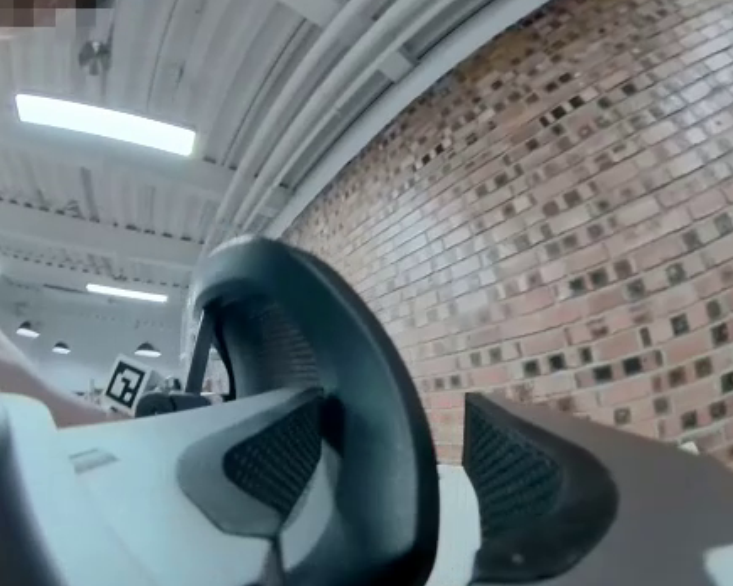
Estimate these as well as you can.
depth from camera for point [299, 47]
Use cm. Just the number.
143.1
Could you estimate how far point [312, 420] is from the camera (cm)? Just the number.
9.8
How far does point [268, 61] sit from point [349, 470] (cm)? Just the number.
248.3
Can you tell how far point [268, 61] is from the camera (cm)? Just the number.
149.4
Given point [496, 489] and point [349, 470], return the one closer to the camera.
point [496, 489]
